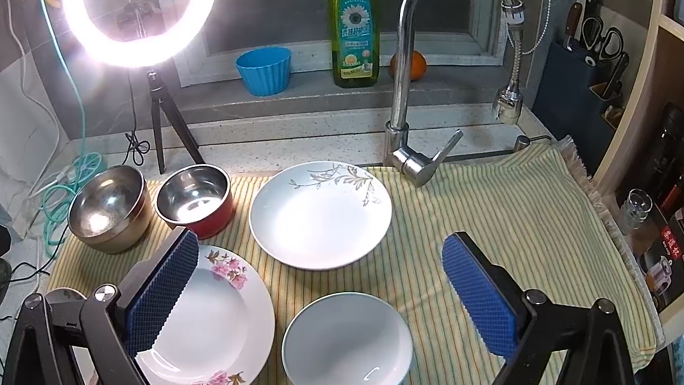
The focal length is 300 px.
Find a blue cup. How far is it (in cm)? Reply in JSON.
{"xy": [264, 70], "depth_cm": 51.5}
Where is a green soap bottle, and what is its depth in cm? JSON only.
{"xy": [354, 26], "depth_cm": 47.4}
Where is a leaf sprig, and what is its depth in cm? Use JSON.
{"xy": [365, 182], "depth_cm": 40.7}
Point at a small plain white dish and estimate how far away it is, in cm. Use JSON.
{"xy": [348, 348], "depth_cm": 23.0}
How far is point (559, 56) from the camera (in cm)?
43.0
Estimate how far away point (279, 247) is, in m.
0.35
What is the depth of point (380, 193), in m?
0.38
